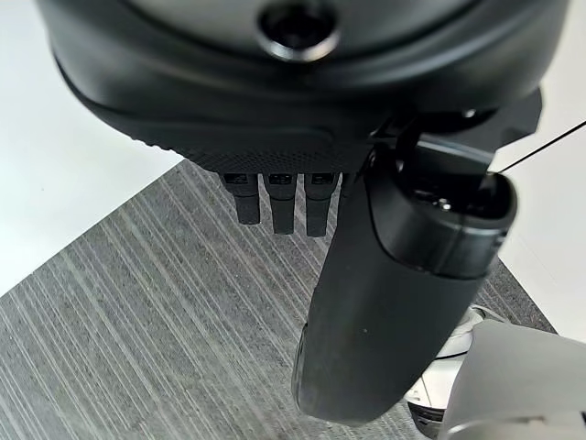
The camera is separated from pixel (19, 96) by 32 centimeters.
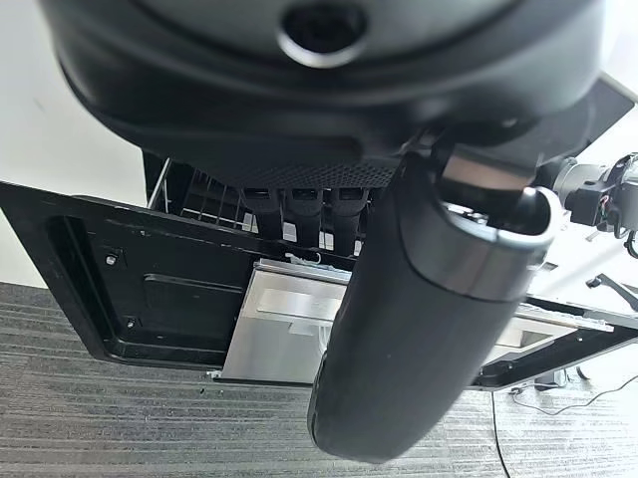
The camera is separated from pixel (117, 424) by 57 centimeters.
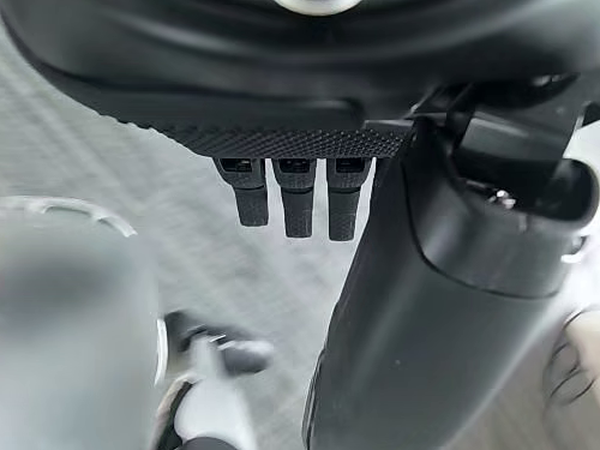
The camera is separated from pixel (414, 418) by 8 centimeters.
